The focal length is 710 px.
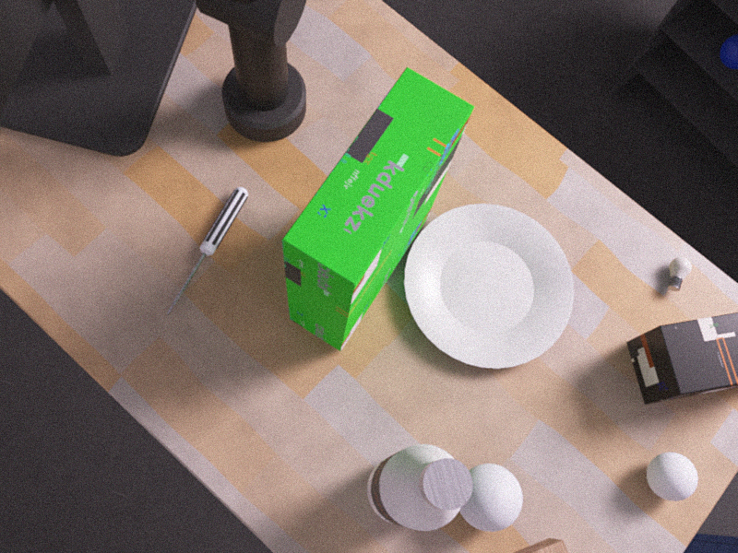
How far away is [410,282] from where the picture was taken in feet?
2.258

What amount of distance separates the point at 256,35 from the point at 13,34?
0.669 ft

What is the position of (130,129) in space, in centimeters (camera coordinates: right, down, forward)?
(-24.0, -14.8, 71.7)

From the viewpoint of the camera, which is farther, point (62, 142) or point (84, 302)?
point (62, 142)

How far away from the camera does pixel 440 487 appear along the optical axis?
423 mm

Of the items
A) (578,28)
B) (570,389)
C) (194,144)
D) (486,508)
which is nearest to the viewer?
(486,508)

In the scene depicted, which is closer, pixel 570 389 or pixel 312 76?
pixel 570 389

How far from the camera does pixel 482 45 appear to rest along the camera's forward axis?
1882 mm

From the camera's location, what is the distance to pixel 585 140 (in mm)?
1821

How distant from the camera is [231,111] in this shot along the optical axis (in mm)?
707

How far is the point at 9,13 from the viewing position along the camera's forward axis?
0.575 meters

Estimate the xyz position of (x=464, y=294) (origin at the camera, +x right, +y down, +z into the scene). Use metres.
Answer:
(0.094, 0.018, 0.700)

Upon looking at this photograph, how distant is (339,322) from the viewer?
578mm

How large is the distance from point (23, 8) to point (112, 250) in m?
0.223

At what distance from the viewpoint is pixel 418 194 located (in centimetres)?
50.5

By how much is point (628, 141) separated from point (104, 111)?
146.3 cm

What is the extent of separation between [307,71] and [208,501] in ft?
3.398
